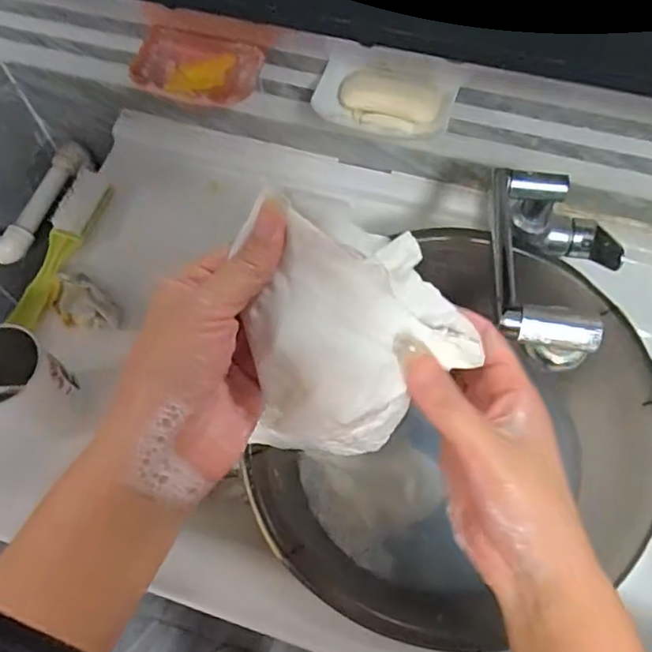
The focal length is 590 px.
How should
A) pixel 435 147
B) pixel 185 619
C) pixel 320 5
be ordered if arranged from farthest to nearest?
pixel 185 619, pixel 435 147, pixel 320 5

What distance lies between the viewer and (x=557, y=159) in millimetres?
611

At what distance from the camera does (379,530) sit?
60.9 centimetres

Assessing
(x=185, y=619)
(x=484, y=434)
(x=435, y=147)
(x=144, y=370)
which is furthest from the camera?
(x=185, y=619)

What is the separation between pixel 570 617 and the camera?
266 mm

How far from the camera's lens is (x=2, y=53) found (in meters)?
0.762

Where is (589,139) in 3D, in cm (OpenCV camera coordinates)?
(25.7, -18.2, 58.0)

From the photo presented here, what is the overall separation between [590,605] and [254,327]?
196mm

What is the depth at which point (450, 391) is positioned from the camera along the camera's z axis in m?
0.266

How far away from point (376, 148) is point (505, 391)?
0.455 meters

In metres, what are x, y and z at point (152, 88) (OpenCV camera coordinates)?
(-0.169, -0.231, 0.580)

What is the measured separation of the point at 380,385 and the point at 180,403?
0.090 m

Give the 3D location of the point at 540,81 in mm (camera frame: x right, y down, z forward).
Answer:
(196, -223, 544)

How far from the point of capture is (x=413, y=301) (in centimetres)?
28.6

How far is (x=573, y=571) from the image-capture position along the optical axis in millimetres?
268

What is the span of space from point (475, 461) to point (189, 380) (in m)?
0.128

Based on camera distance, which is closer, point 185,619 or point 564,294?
point 564,294

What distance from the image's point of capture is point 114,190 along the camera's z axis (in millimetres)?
755

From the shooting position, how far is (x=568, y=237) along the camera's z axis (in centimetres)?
59.7

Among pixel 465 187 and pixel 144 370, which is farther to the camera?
pixel 465 187

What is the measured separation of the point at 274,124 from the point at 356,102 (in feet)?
0.528

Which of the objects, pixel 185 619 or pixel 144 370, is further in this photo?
pixel 185 619

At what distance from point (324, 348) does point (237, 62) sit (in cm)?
44.5
